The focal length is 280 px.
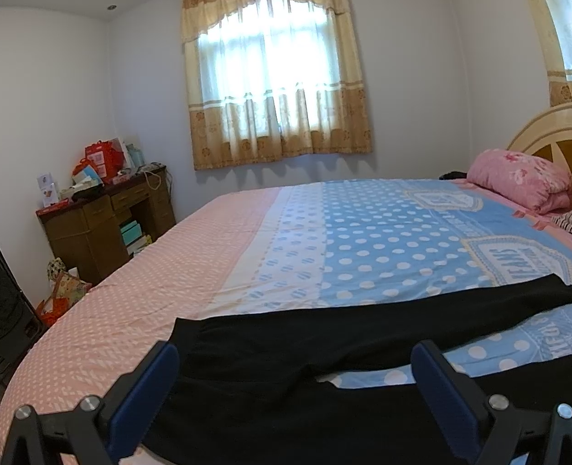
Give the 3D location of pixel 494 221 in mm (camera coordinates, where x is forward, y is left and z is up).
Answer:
(747, -698, 59)

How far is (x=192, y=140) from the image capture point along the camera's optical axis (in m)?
2.268

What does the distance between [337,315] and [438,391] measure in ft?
1.217

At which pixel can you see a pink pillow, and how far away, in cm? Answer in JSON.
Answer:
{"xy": [525, 179], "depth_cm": 84.7}

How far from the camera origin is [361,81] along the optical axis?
1.919 m

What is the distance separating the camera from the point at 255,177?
2.388m

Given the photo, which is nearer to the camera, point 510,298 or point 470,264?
point 510,298

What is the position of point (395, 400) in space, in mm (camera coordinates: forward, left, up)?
(265, -129, -193)

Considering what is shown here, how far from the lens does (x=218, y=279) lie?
629mm

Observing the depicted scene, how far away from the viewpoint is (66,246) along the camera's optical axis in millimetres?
1524

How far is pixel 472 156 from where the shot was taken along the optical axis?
1.949 meters

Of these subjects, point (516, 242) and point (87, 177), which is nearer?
point (516, 242)

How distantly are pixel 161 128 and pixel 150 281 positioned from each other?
2.163 metres

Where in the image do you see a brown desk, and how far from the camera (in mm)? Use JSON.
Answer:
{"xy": [105, 222], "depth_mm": 1639}

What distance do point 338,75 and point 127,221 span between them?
2097 millimetres

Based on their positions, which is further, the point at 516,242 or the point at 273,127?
the point at 273,127

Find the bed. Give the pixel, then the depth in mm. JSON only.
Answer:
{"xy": [370, 236], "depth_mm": 760}

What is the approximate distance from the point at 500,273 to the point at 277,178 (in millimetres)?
2036

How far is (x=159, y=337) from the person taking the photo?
1.420 ft

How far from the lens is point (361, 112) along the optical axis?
2.009 m
